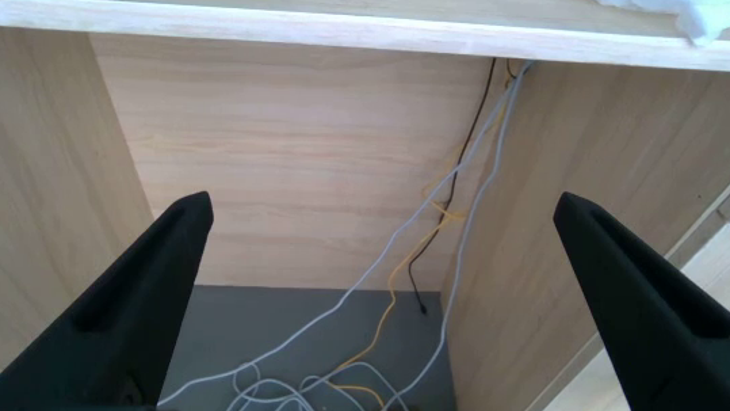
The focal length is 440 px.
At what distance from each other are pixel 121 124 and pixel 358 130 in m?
0.458

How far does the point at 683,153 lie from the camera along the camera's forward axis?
446 mm

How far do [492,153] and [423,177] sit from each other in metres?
0.152

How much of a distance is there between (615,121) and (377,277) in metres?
0.768

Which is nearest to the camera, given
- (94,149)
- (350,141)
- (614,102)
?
(614,102)

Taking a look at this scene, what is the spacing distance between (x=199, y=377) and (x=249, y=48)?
0.750 m

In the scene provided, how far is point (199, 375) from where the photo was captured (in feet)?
3.482

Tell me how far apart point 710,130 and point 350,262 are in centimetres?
86.3

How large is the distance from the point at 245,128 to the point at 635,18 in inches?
28.99

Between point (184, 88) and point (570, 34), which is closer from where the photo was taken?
point (570, 34)

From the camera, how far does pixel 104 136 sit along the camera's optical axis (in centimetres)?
82.5

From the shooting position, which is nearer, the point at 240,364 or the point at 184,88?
the point at 184,88

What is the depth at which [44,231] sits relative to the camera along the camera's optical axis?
2.140 feet

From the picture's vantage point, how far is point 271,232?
3.592ft

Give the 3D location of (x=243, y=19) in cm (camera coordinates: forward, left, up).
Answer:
(24.4, 6.4, 9.7)

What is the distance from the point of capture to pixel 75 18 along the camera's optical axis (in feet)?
0.793

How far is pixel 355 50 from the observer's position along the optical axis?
802 mm

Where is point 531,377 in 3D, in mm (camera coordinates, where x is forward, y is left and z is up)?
(717, -263, -273)

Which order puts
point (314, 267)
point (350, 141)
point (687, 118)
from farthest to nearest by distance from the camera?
point (314, 267) → point (350, 141) → point (687, 118)

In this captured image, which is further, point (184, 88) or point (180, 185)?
point (180, 185)

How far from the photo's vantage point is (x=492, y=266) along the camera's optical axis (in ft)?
2.936

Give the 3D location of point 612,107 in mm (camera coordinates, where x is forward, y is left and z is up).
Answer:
(558, -296, 115)

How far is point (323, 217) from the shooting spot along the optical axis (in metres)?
1.065
